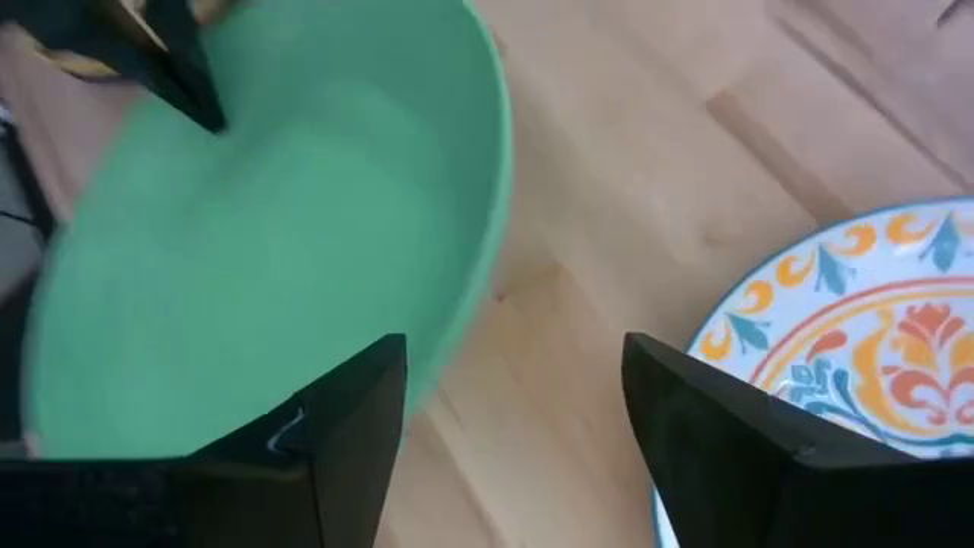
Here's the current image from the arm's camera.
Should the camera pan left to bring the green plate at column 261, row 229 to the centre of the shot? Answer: Yes
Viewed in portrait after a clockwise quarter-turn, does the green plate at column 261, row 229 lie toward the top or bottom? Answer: Top
